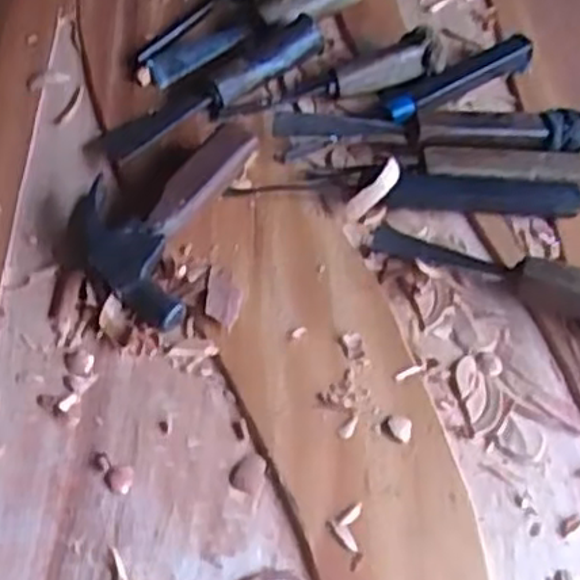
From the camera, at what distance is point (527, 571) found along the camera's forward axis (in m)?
0.460

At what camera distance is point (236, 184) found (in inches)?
22.55

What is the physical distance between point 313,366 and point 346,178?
146 mm

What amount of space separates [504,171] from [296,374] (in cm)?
21.2

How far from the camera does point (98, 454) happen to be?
1.498 ft

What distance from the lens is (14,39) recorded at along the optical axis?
2.017 ft

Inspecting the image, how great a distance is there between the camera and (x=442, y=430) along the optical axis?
0.496 meters

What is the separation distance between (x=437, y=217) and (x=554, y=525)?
0.675ft

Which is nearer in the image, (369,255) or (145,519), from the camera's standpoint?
(145,519)

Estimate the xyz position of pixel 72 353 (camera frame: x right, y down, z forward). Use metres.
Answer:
(-0.128, 0.037, 0.488)

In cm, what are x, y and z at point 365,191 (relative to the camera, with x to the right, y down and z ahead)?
(4.9, -6.5, 55.7)

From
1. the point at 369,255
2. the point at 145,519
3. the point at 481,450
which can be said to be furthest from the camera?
the point at 369,255

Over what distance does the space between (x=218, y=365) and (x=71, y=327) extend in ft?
0.300

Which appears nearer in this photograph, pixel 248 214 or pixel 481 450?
pixel 481 450

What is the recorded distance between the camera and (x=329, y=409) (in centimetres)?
48.9

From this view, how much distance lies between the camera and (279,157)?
0.592 metres

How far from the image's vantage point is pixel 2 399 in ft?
1.540

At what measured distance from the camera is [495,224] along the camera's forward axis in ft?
1.912

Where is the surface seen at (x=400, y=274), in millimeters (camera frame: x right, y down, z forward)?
(69, -11, 548)

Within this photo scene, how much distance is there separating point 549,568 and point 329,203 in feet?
0.848

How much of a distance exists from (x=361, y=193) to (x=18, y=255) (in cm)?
22.6

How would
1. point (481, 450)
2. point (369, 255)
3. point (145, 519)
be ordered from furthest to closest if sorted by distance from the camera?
point (369, 255) → point (481, 450) → point (145, 519)

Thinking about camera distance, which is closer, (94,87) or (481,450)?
(481,450)
